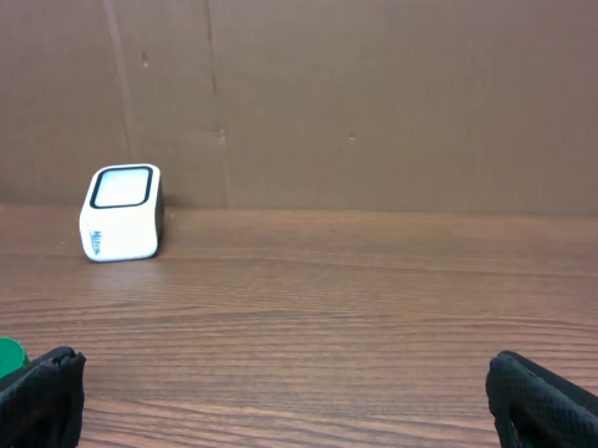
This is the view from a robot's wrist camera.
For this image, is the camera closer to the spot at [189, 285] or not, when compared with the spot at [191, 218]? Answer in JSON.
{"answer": true}
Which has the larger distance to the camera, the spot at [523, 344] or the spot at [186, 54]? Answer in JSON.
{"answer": "spot at [186, 54]"}
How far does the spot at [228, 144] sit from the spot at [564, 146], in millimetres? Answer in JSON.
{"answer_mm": 480}
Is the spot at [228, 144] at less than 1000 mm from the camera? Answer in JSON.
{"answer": true}
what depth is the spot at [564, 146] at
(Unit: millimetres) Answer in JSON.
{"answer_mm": 562}
